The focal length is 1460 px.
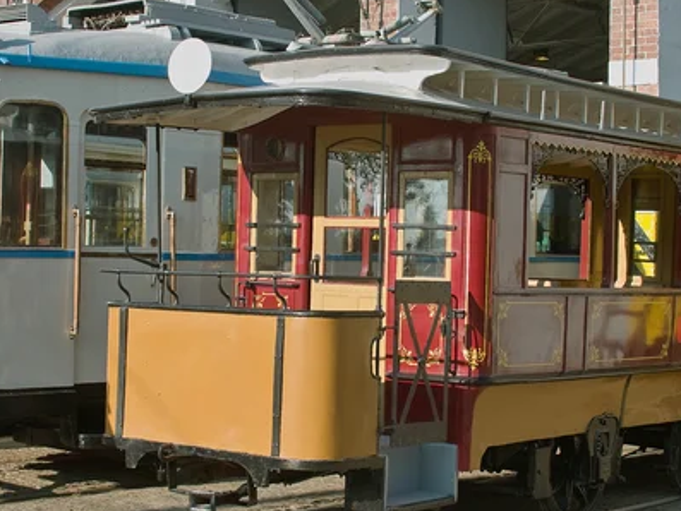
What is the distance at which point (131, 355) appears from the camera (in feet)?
28.1

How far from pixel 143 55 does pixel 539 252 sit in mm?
3232

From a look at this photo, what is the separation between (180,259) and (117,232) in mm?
580

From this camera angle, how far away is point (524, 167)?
898 centimetres

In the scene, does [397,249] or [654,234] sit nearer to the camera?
[397,249]

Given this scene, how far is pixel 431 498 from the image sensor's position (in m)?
8.34

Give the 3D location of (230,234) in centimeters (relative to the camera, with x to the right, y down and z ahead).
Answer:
(-84, -16, 1118)

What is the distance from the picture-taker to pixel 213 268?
36.1ft

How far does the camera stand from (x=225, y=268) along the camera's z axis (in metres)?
11.1

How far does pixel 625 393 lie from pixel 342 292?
2136mm

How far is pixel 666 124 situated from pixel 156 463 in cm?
441

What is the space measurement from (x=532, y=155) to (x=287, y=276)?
5.94 ft

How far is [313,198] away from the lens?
9440 mm

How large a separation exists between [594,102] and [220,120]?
2.54 metres

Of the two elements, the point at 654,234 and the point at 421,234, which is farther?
the point at 654,234

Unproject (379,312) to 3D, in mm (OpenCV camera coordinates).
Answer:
(211, 308, 7811)

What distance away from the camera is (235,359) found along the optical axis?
7957mm

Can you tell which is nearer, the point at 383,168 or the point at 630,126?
the point at 383,168

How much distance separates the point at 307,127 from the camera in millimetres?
9423

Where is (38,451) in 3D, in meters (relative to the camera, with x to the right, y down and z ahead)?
(-2.55, 1.66, 12.38)

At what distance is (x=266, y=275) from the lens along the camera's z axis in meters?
9.35
